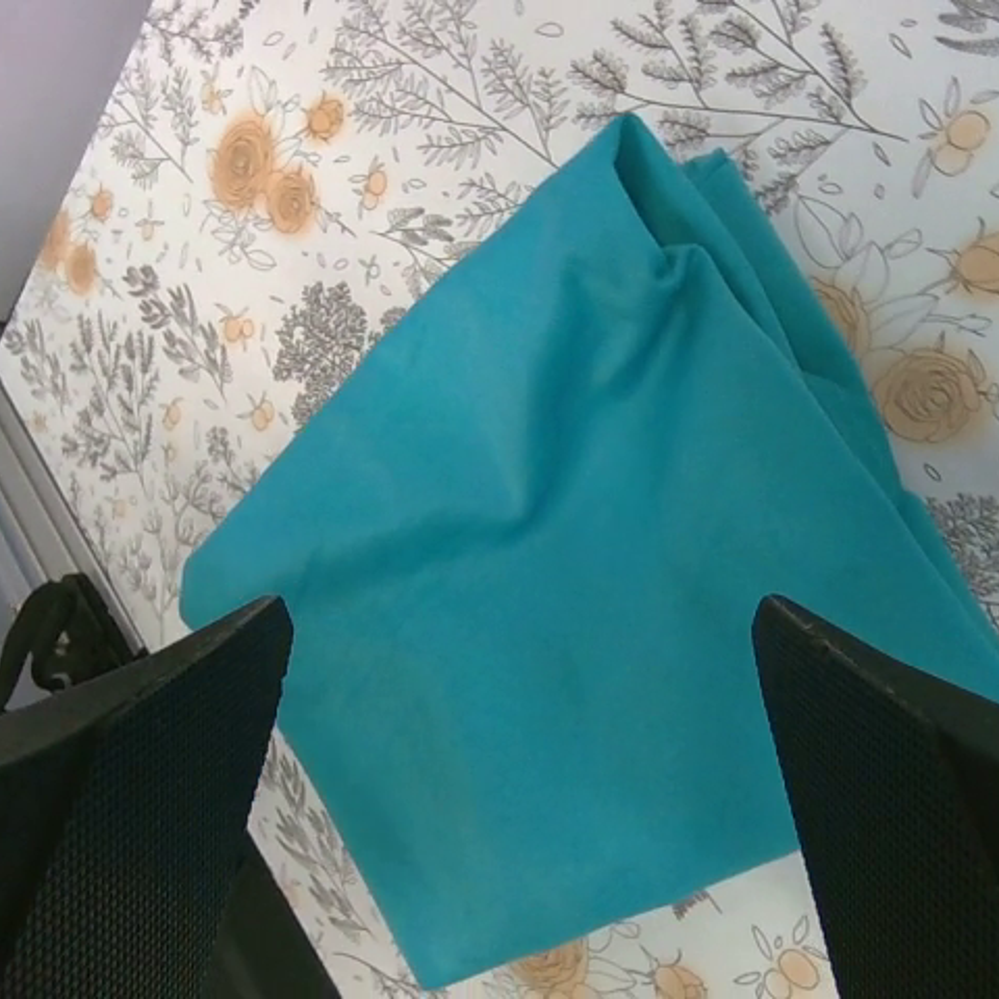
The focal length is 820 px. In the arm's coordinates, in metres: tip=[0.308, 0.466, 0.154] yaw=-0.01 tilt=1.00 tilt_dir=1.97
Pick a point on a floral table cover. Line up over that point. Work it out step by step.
Floral table cover: pixel (968, 167)
Going straight down, the gripper lands at: (714, 578)
Error right in the image ≈ 0.065 m
Error up in the image ≈ 0.116 m
Image right, in the arm's axes = (cos(yaw), sin(yaw)) = (cos(-0.01), sin(-0.01)) = (1.000, -0.010)
Image up, in the arm's axes = (-sin(yaw), cos(yaw)) = (0.010, 1.000)
Move = error right × image right + error up × image up = 0.065 × (1.000, -0.010) + 0.116 × (0.010, 1.000) = (0.066, 0.115) m
Goal = tip + move = (0.308, 0.466) + (0.066, 0.115) = (0.374, 0.581) m
Distance to move = √(0.066² + 0.115²) = 0.133 m
Lined up before moving (within 0.02 m)? 0.133 ≥ 0.02, so no
